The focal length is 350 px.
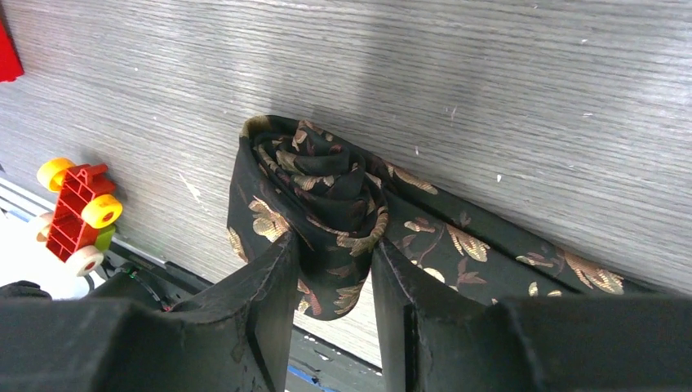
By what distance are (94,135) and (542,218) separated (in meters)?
0.308

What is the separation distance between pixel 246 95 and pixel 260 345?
0.448 ft

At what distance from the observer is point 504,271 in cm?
14.9

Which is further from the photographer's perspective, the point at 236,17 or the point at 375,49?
the point at 236,17

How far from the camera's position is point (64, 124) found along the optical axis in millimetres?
284

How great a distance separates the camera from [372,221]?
13.8cm

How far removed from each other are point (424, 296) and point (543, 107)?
83mm

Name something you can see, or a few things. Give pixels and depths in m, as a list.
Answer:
- small roll [322,184]: 0.136 m

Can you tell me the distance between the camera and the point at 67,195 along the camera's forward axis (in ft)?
0.952

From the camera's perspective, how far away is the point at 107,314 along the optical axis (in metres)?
0.034

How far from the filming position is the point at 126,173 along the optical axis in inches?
10.99

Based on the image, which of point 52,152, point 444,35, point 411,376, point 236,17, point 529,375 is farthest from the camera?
point 52,152

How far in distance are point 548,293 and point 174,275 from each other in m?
0.309

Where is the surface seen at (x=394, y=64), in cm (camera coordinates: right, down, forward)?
(2.1, -5.3, 13.7)

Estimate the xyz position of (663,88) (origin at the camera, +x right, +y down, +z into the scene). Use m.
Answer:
(0.095, -0.033, 0.104)

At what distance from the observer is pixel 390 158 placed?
160 mm

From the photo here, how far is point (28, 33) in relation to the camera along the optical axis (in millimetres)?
241

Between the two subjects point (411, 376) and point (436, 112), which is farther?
point (436, 112)
